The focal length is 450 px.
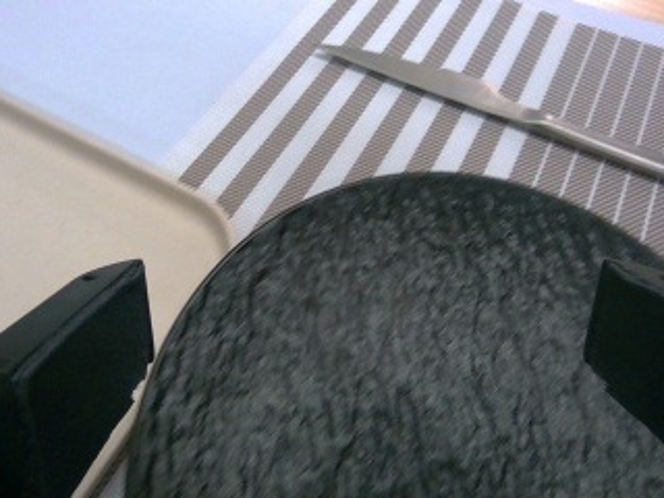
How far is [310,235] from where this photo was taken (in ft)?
0.574

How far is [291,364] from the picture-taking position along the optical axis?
157 millimetres

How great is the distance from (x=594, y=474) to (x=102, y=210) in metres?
0.215

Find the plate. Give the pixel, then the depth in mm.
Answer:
(405, 343), 163 mm

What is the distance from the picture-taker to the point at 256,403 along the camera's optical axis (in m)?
0.150

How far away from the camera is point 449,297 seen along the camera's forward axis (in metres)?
0.171

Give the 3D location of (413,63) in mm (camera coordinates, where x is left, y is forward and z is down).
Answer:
(-44, 244, -101)

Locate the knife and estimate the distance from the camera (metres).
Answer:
(550, 125), 0.223 metres

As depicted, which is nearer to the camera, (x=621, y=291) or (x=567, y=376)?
(x=621, y=291)

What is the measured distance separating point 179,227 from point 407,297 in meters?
0.103

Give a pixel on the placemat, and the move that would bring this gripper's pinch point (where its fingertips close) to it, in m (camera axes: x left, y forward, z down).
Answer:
(384, 115), offset (-0.020, 0.119, -0.075)

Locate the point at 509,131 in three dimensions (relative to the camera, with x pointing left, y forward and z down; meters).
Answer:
(-0.089, 0.228, -0.059)

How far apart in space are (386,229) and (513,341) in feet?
0.204

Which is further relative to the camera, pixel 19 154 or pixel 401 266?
pixel 19 154

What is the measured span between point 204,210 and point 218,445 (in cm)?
9.6

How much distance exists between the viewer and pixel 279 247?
172 millimetres

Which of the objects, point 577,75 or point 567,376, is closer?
point 567,376

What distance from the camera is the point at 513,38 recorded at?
26.1 centimetres

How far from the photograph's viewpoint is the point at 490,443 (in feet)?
0.492

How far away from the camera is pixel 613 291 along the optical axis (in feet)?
0.286
